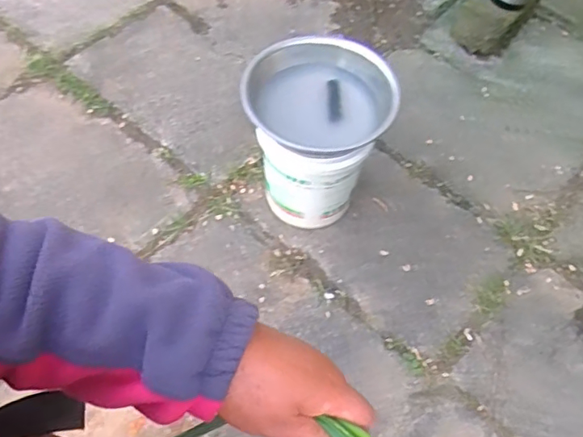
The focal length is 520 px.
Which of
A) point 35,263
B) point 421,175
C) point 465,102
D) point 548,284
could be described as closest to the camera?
point 35,263

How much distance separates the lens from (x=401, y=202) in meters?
1.67

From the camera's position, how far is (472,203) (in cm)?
169.4

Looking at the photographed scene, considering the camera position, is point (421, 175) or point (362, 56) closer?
point (362, 56)

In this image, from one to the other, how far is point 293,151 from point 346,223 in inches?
16.00

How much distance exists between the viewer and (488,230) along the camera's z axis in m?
1.63

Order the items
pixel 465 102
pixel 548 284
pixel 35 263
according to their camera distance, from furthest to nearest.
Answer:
pixel 465 102 > pixel 548 284 > pixel 35 263

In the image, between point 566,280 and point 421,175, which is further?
point 421,175

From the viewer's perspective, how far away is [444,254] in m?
1.58

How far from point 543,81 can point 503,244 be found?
0.80 meters

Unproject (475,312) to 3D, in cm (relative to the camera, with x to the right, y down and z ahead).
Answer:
(52.2, 26.7, 147.1)

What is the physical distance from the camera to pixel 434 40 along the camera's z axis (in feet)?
6.88

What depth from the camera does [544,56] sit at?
6.809 feet

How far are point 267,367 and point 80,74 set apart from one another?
6.062 ft

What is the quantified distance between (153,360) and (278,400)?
7.8 cm

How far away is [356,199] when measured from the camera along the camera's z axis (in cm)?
163.9

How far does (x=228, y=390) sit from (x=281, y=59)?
3.886 ft

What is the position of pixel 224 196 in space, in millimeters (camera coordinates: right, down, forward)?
(-213, -70, 1640)

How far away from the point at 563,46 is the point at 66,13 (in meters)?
2.00

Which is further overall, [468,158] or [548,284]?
[468,158]

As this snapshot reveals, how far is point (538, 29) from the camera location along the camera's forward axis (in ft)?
7.08

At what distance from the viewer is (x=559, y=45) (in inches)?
82.74

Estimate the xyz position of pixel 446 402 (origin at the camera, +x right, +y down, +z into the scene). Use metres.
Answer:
(0.404, 0.480, 1.346)
